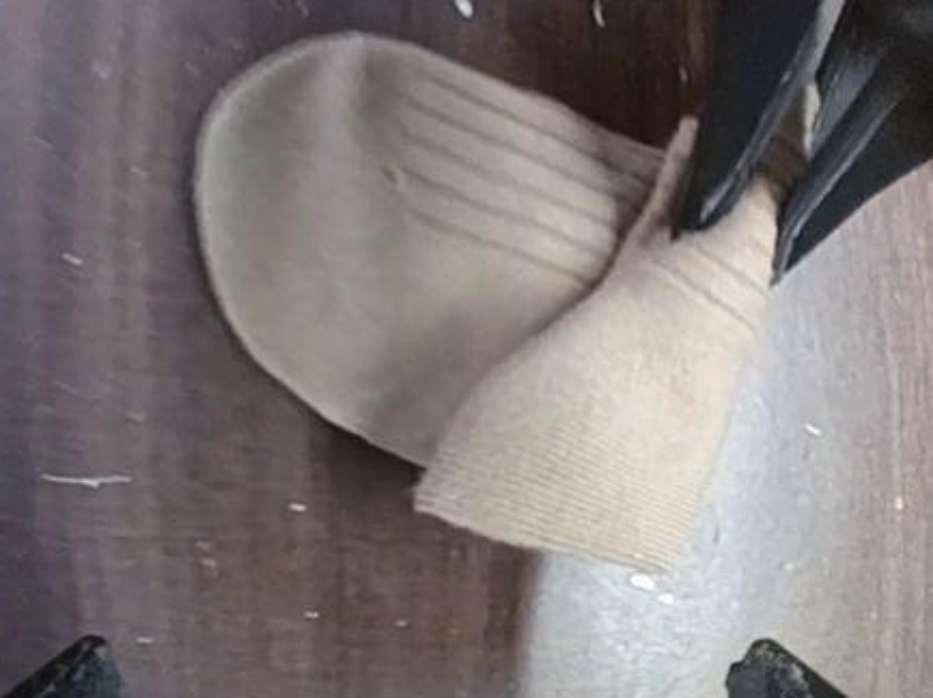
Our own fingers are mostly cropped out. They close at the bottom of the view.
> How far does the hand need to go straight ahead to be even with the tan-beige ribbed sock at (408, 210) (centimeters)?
7.5 cm along the approach axis.
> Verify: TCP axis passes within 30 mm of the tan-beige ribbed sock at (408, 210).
nope
